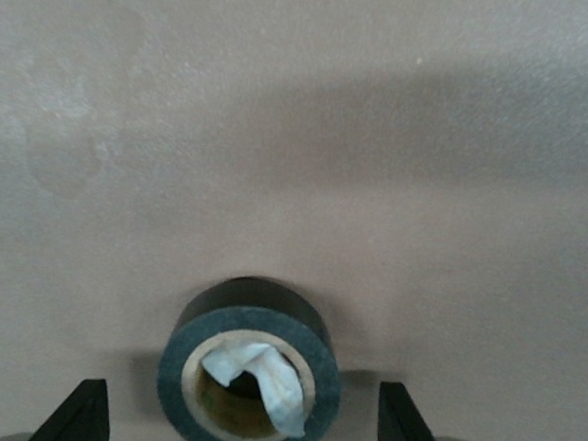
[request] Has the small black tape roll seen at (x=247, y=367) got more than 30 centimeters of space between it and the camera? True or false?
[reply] false
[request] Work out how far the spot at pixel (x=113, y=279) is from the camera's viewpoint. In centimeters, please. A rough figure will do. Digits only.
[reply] 15
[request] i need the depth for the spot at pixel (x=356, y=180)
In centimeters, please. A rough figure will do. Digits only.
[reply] 14
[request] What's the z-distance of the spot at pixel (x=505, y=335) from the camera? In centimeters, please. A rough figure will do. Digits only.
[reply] 14
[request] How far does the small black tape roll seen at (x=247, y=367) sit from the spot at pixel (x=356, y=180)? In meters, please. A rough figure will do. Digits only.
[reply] 0.06
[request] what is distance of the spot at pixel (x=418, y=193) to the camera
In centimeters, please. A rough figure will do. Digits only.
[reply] 14
